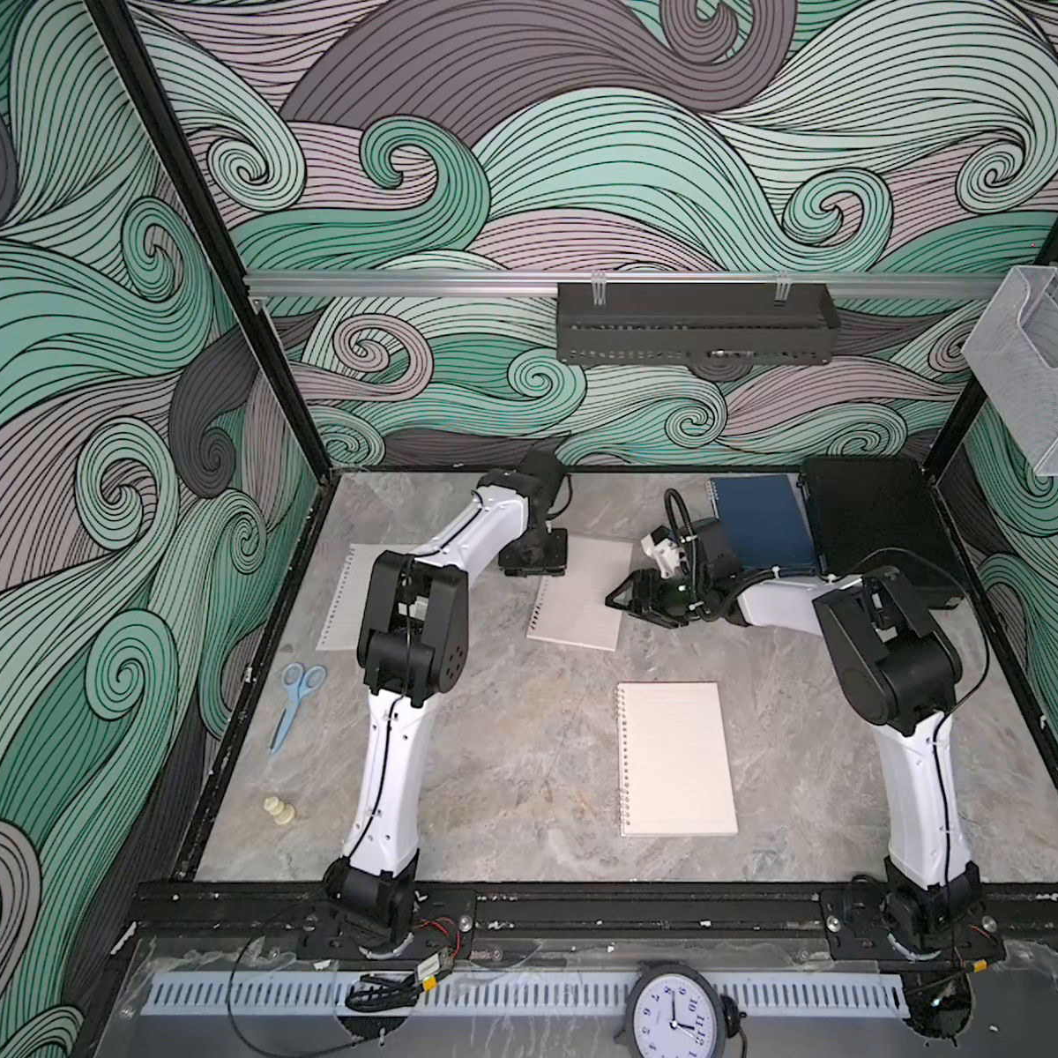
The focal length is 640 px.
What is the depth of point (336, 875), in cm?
65.2
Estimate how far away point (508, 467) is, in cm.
125.8
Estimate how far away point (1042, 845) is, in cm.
80.7
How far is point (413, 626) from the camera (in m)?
0.632
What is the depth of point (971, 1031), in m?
0.686
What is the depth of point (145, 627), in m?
0.799
